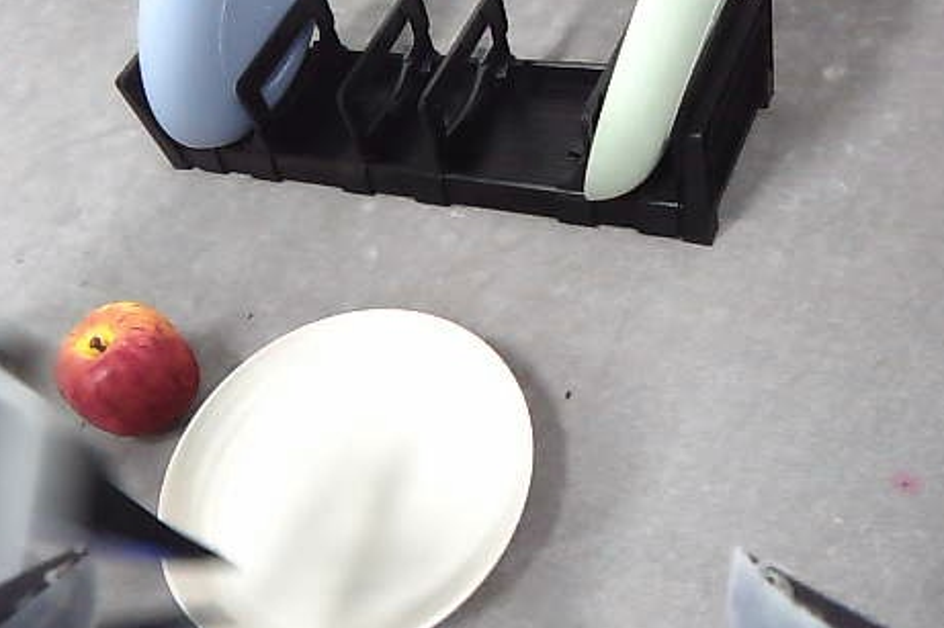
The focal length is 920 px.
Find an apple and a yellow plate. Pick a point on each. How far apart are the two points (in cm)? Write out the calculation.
Apple: at (127, 369), depth ≈ 50.1 cm
Yellow plate: at (359, 483), depth ≈ 48.4 cm
Offset in the image plane ≈ 14.0 cm
Depth offset = 50.1 - 48.4 = 1.7 cm
Distance = √(offset in the image plane² + depth offset²) = √(14.0² + 1.7²) = 14.1 cm
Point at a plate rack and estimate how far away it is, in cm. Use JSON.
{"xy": [459, 113], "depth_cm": 57.8}
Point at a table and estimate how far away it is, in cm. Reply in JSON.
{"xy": [828, 379], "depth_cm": 43.5}
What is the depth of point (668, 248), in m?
0.504
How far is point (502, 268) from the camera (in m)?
0.534
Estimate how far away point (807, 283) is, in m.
0.467
